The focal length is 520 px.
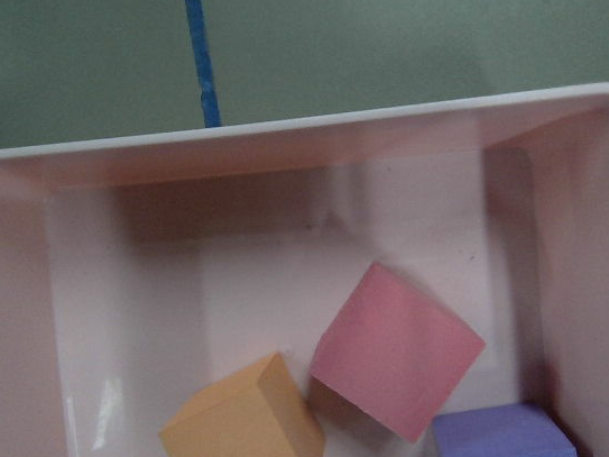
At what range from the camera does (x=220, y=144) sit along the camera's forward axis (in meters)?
0.233

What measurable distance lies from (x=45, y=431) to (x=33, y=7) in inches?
10.64

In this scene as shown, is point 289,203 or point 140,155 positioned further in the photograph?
point 289,203

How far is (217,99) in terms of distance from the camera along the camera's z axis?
32.2cm

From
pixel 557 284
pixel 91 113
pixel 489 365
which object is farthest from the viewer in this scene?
pixel 91 113

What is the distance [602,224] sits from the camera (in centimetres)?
22.6

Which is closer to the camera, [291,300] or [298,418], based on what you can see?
[298,418]

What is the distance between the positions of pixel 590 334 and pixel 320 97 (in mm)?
193

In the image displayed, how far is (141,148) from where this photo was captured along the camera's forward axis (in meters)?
0.229

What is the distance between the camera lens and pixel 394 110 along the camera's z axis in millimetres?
209

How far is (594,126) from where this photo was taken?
8.85 inches

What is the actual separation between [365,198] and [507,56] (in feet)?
0.379

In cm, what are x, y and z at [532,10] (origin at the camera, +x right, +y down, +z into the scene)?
(13.1, -12.5, 30.0)

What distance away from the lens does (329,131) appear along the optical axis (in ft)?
0.740

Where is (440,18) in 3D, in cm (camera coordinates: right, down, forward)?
(8.0, -12.3, 30.6)

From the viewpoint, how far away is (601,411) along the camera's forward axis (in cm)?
24.0

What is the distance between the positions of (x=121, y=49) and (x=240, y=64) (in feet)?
0.254

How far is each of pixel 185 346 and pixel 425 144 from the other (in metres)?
0.190

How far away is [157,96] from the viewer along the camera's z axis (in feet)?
1.070

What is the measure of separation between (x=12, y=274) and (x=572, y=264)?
12.23 inches

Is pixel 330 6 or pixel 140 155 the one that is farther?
pixel 330 6

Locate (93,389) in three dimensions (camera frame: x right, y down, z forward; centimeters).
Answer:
(-13.7, 10.4, 33.5)

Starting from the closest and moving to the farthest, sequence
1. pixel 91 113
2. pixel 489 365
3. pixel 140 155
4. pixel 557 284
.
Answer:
pixel 140 155 < pixel 557 284 < pixel 489 365 < pixel 91 113
